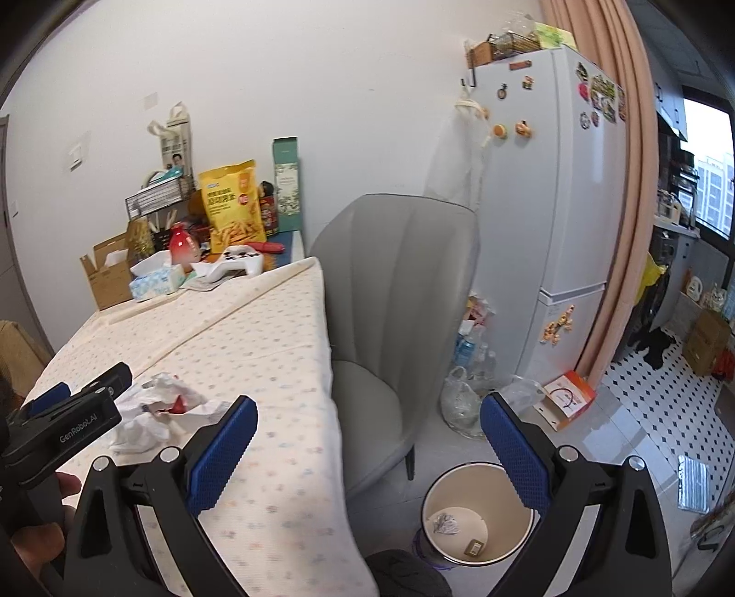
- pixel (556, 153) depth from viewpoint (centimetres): 60.5
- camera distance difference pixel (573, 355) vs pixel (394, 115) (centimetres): 14.9
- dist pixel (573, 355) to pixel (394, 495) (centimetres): 99.7
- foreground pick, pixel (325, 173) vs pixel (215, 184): pixel (215, 184)
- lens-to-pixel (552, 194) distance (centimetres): 67.9
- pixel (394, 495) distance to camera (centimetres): 83.2
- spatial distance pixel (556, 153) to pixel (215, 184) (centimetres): 105.7
